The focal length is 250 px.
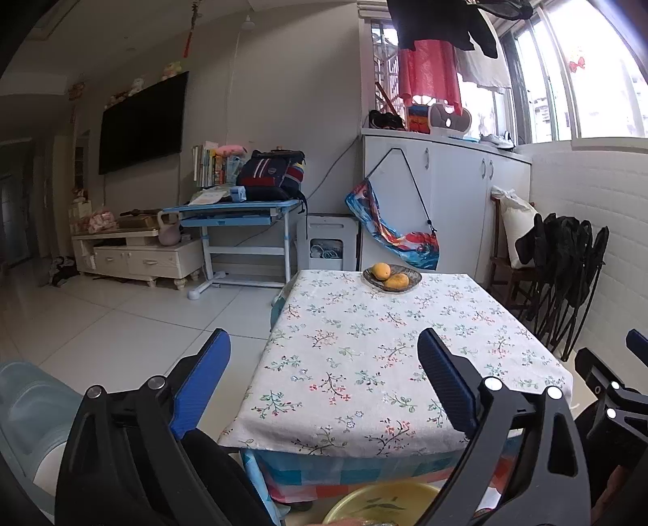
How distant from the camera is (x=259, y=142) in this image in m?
1.516

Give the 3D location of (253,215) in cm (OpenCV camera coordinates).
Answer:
(-35.2, -24.2, 123.1)

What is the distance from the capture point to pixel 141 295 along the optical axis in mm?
1384

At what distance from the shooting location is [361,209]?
1.330 m

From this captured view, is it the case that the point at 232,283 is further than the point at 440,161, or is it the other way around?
the point at 232,283

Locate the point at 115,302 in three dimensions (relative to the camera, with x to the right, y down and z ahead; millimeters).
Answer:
(-1411, 272, 1251)

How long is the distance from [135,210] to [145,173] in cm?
34.0

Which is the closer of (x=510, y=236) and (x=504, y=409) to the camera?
(x=504, y=409)

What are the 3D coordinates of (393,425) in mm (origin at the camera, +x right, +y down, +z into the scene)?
(76, 176, 220)

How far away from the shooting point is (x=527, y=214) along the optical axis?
3.480ft

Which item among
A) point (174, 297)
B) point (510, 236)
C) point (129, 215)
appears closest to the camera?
point (510, 236)

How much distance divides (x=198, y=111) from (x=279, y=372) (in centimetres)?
191.6

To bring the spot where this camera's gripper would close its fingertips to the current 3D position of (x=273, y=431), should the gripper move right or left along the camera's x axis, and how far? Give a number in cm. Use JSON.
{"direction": "left", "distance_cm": 5.3}

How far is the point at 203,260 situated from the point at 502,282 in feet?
6.677

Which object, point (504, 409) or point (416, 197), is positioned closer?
point (504, 409)

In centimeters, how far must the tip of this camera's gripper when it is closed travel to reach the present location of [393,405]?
19.6

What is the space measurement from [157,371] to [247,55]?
2027 mm

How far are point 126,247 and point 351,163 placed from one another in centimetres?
175.5

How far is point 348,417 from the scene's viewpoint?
0.769ft

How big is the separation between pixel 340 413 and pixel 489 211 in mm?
1538

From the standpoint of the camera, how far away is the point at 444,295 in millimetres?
535

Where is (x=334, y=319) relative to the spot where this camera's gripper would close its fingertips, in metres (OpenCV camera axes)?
(0.022, 0.070, 0.320)

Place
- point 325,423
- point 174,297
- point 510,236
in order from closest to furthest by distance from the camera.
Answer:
point 325,423
point 510,236
point 174,297

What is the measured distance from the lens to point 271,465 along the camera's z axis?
23.3 centimetres

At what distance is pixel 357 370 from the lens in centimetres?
31.8

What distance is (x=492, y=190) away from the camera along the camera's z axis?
1238 mm

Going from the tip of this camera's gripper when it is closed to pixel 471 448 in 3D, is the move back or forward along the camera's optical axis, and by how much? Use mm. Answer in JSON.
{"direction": "back", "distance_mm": 89}
